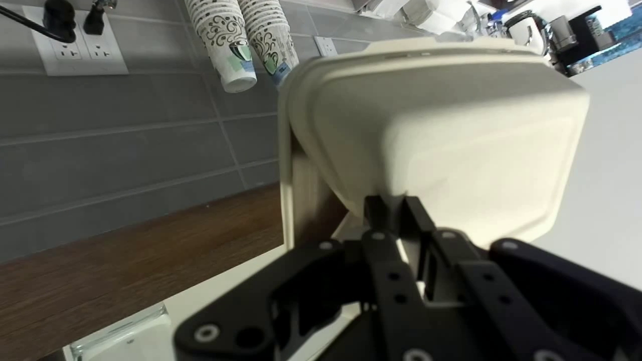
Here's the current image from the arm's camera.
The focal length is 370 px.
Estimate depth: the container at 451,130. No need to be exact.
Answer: Approx. 163 mm
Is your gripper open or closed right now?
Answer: My gripper is closed on the edge of a pale clamshell box.
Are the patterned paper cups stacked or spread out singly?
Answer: The paper cups are nested together in stacks.
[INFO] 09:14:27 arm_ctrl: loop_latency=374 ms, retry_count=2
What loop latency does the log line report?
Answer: The log line reports a loop latency of 374 ms.
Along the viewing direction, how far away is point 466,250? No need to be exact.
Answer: Approx. 118 mm
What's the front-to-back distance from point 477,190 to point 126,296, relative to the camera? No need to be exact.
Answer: Approx. 50 mm
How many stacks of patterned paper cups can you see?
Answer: Two stacks
